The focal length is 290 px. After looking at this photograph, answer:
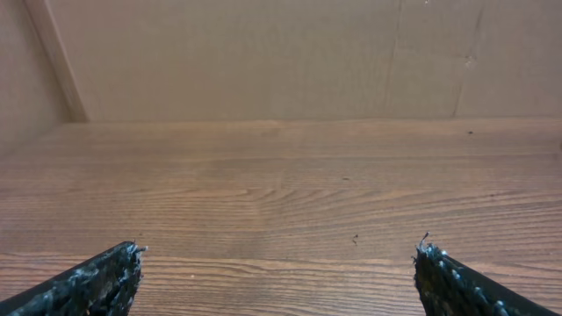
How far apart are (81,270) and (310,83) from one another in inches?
22.09

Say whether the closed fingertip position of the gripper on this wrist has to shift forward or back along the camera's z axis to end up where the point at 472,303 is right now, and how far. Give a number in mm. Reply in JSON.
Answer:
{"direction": "back", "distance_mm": 27}

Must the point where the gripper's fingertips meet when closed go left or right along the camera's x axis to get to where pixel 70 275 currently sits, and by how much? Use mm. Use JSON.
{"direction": "left", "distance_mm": 49}

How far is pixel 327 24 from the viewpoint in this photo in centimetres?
53.3

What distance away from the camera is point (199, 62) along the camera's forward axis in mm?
582

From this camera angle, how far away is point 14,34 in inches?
22.25

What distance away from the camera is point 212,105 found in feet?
2.056

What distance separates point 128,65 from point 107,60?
45 millimetres

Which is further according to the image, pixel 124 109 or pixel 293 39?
pixel 124 109

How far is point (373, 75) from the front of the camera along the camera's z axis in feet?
1.883

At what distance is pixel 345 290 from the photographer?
268 mm

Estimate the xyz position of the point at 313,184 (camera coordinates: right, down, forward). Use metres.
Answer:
(0.046, 0.038, 0.414)

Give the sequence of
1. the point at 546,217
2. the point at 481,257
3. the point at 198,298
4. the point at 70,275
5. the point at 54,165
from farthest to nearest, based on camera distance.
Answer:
the point at 54,165
the point at 546,217
the point at 481,257
the point at 198,298
the point at 70,275

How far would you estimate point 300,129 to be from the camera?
0.577 metres

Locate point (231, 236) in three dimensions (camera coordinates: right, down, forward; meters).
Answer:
(-0.059, 0.092, 0.334)

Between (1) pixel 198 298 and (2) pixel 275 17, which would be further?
(2) pixel 275 17

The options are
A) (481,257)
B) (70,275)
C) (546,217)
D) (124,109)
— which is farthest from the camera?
(124,109)

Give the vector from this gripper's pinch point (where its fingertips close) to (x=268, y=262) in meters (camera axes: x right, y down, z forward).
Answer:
(-0.014, 0.076, 0.204)

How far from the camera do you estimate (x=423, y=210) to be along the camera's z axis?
35.6 cm

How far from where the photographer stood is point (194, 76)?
1.960 ft

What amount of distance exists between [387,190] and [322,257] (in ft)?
0.496

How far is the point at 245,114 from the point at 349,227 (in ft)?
1.247

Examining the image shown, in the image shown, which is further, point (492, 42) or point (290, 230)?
point (492, 42)

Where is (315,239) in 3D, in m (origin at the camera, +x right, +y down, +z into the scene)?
(0.038, 0.092, 0.324)

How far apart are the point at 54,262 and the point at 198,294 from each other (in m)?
0.177

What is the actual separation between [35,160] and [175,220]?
0.359m

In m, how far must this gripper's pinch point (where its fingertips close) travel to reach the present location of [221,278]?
0.217
